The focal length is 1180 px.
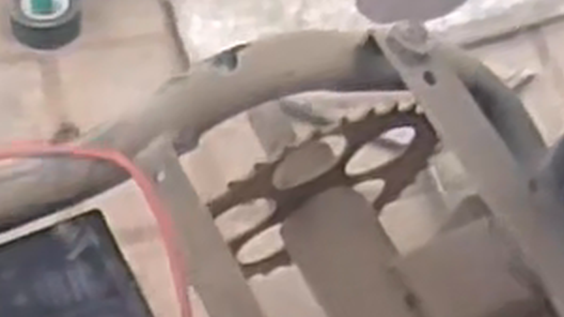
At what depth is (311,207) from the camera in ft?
1.58

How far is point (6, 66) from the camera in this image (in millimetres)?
914

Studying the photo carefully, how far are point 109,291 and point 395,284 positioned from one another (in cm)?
11.2

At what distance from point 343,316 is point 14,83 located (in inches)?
19.86

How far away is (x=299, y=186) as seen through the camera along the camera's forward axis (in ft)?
1.61

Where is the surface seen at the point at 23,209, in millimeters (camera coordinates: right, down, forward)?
(-103, 20, 473)

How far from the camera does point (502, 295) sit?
45.7cm

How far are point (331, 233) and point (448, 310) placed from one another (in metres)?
0.06

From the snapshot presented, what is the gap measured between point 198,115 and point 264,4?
52.1cm

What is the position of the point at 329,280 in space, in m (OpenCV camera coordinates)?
(0.019, 0.049, 0.472)

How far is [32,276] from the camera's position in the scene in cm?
46.3

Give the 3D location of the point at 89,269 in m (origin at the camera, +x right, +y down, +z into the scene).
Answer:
(-0.076, 0.044, 0.469)

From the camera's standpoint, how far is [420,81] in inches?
18.15

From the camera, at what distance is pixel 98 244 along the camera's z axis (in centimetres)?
47.5

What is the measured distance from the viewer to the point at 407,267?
0.46m

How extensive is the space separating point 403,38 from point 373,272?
9.3 cm

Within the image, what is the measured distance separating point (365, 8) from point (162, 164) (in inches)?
22.06

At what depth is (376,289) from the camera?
463mm
